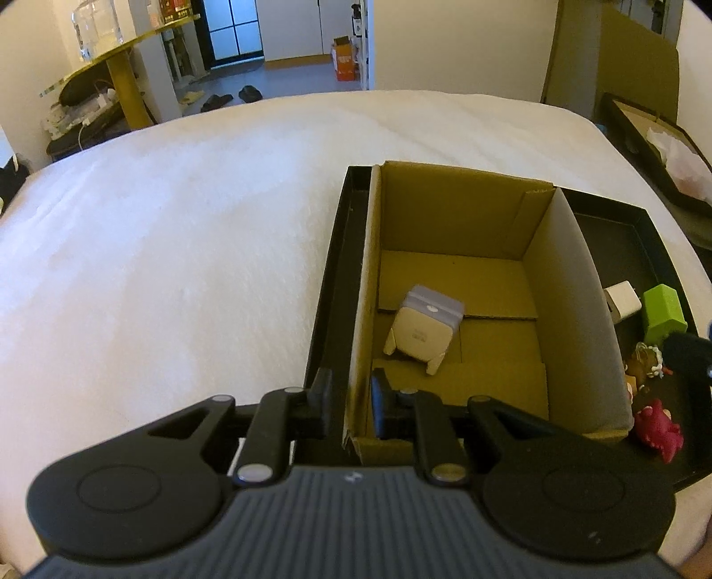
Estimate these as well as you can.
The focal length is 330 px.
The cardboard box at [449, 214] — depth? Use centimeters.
It's about 25.7 centimeters away.

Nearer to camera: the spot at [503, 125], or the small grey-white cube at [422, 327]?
The nearer one is the small grey-white cube at [422, 327].

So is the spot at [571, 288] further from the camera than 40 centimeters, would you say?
no

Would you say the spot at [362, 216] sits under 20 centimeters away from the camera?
no

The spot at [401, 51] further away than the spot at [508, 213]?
yes

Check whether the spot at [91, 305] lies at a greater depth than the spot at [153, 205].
no

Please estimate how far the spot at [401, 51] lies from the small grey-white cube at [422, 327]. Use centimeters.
It comes to 151.6 centimeters.

